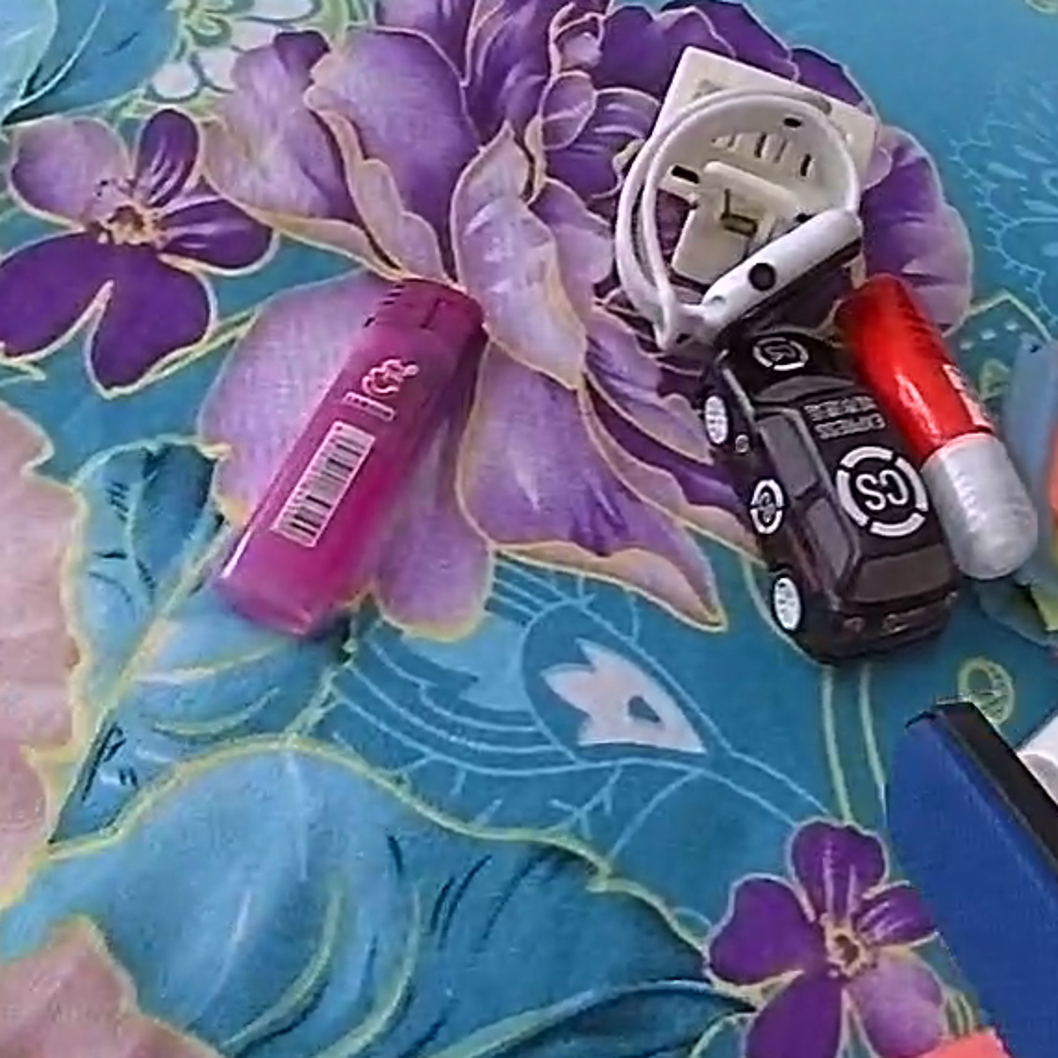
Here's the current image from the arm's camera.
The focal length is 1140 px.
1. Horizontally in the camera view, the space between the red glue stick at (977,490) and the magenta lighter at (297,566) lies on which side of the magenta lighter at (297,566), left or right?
Right.
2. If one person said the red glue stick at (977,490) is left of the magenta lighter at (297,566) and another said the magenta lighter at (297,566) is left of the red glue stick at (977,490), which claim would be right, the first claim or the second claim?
The second claim.
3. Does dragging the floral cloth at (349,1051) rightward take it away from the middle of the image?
No.
